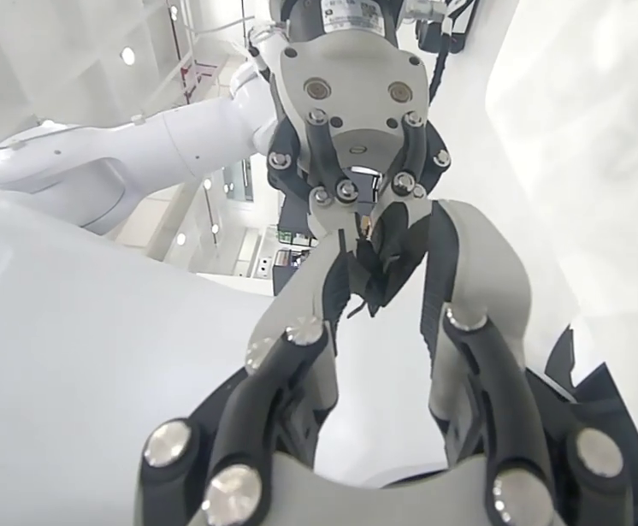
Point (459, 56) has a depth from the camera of 270.7 cm.
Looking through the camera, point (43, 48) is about 461.9 cm away.
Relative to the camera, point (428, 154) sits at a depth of 17.6 cm.
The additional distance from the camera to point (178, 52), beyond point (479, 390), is 628.7 cm.
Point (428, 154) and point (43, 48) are 589.0 cm apart.
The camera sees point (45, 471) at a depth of 30.0 cm.
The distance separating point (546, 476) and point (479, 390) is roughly 1.7 cm.
